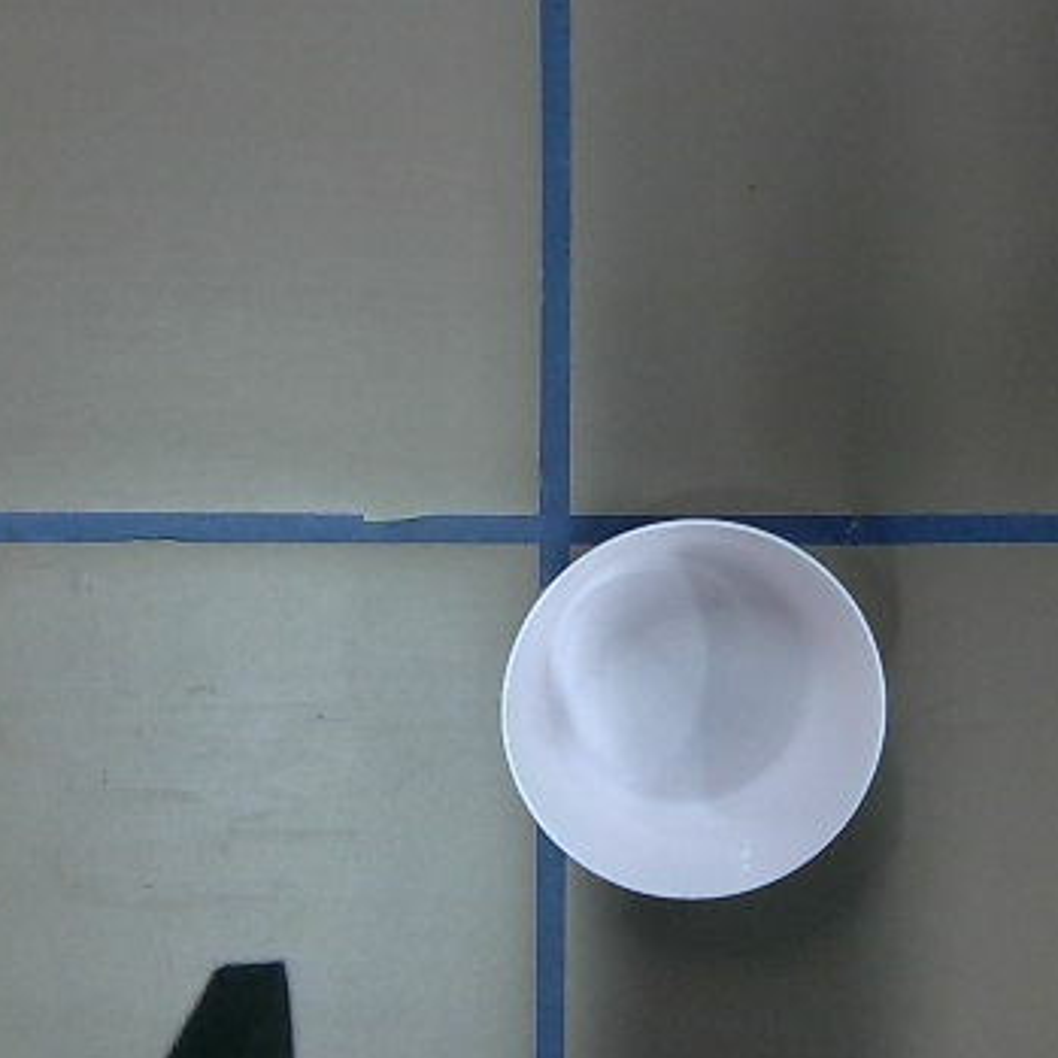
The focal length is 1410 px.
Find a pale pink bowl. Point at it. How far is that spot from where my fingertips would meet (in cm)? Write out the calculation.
Where the fingertips would meet: pixel (711, 985), depth ≈ 16.0 cm
Pale pink bowl: pixel (689, 707), depth ≈ 47.5 cm
Ahead = object depth − fingertip depth = 47.5 − 16.0 = 31.5 cm
Right of the fingertips ≈ 1.7 cm
Down from the fingertips ≈ 1.9 cm
Total distance = √(ahead² + right² + down²) = √(31.5² + 1.7² + 1.9²) = 31.6 cm
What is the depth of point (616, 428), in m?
0.470
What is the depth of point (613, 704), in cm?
47.4
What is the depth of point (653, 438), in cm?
47.0
